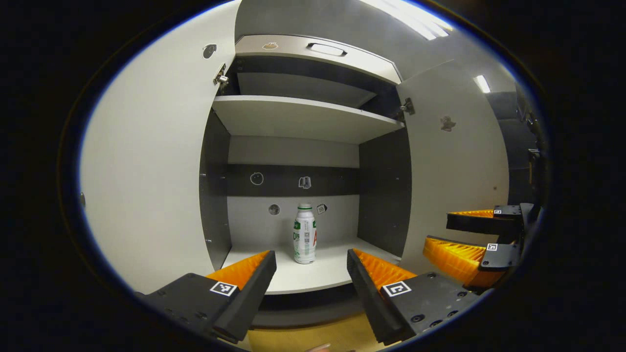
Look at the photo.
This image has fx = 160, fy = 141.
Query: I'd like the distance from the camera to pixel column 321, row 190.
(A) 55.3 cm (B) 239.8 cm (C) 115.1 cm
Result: A
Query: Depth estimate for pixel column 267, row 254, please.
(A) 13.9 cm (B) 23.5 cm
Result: A
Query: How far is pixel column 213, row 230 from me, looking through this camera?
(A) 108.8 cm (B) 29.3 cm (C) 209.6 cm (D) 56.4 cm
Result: B
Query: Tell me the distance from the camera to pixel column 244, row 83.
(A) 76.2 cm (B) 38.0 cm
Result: B
